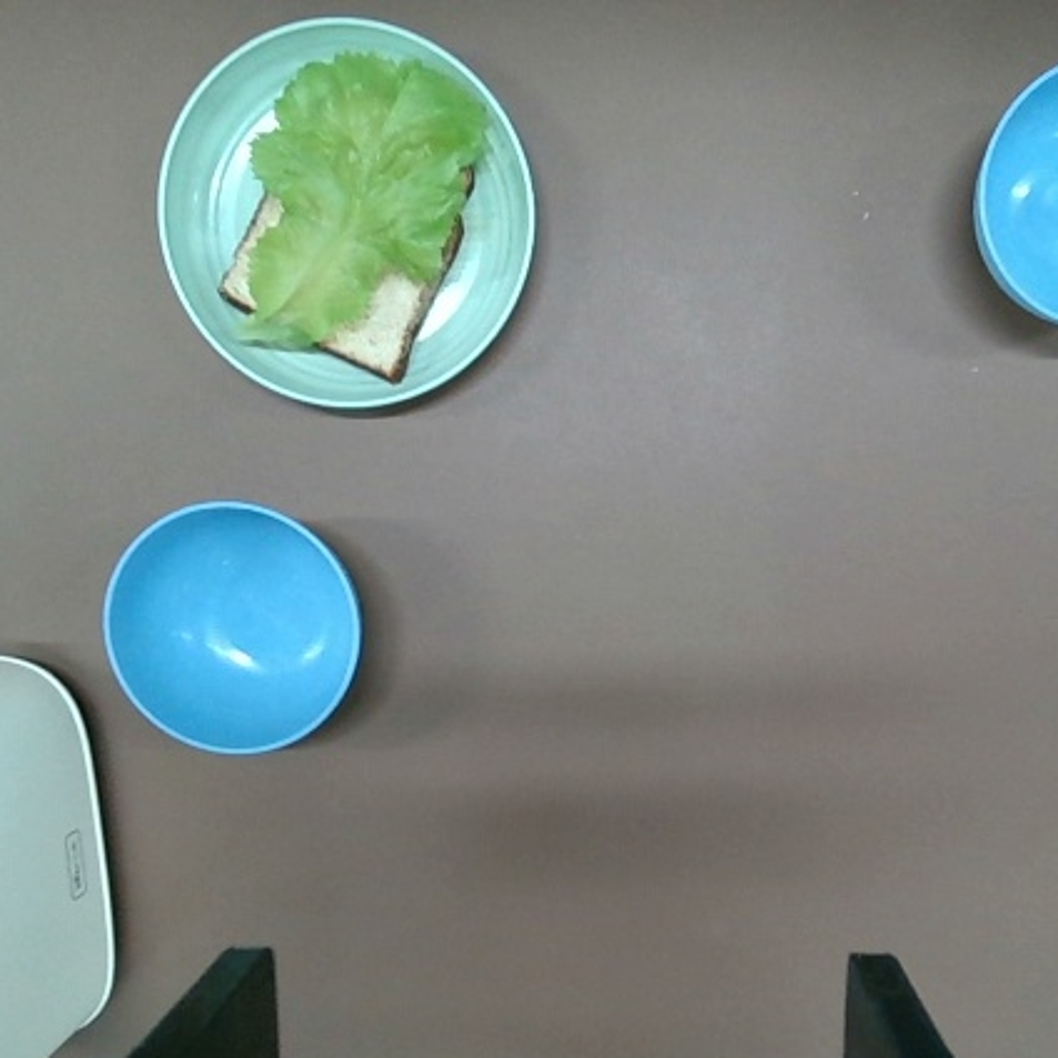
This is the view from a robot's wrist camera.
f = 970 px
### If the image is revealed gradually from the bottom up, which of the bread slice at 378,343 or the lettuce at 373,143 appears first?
The bread slice.

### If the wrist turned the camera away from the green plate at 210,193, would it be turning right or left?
Right.

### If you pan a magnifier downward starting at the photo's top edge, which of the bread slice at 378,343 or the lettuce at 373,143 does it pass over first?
The lettuce.

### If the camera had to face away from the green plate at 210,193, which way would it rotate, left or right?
Right.

